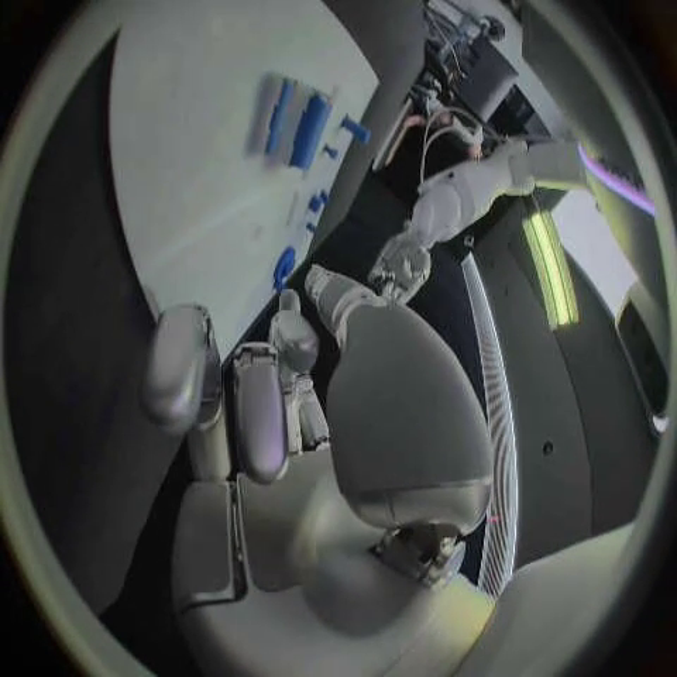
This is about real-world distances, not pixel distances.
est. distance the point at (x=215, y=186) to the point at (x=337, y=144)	23.0 cm.
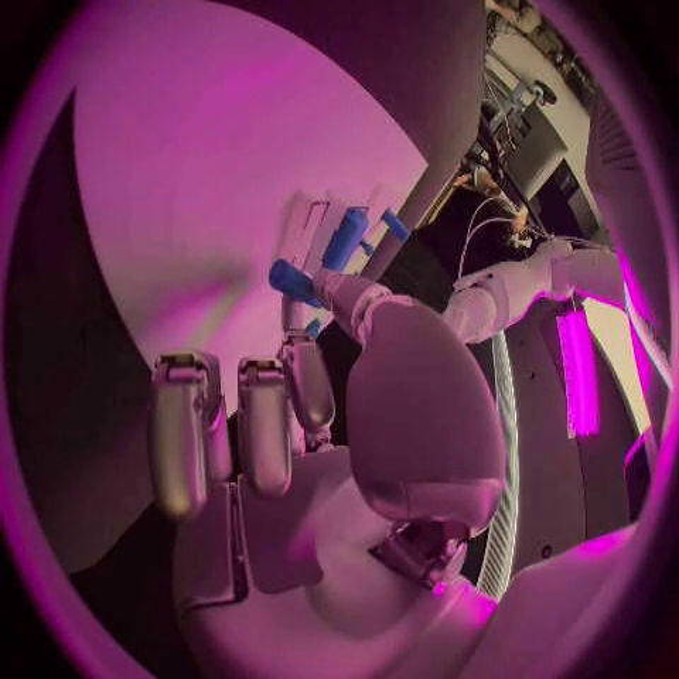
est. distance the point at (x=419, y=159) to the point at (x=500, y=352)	337.0 cm.
